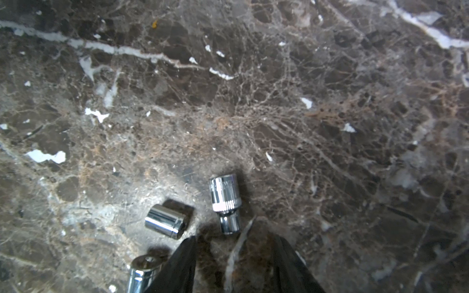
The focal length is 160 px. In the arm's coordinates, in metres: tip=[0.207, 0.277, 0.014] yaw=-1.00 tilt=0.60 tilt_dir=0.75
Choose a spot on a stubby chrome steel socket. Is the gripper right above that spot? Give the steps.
Stubby chrome steel socket: pixel (225, 200)
Where the gripper would land: (234, 240)
Offset right in the image ≈ -0.003 m
Offset up in the image ≈ 0.025 m
Image right, in the arm's axes = (cos(yaw), sin(yaw)) = (cos(-1.00), sin(-1.00)) = (0.540, -0.841)
Image up, in the arm's axes = (-sin(yaw), cos(yaw)) = (0.841, 0.540)
Move = offset right * image right + offset up * image up = -0.003 * (0.540, -0.841) + 0.025 * (0.841, 0.540) = (0.019, 0.016) m
Target = tip + move = (0.207, 0.277) + (0.019, 0.016) = (0.226, 0.293) m
Length of the move = sqrt(0.019^2 + 0.016^2) = 0.025 m
Lined up (within 0.02 m)? 0.025 >= 0.02, so no
